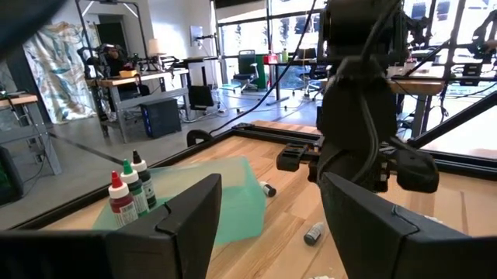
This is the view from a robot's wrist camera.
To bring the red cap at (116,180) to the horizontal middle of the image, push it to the right.
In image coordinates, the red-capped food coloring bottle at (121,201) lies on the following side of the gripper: left.
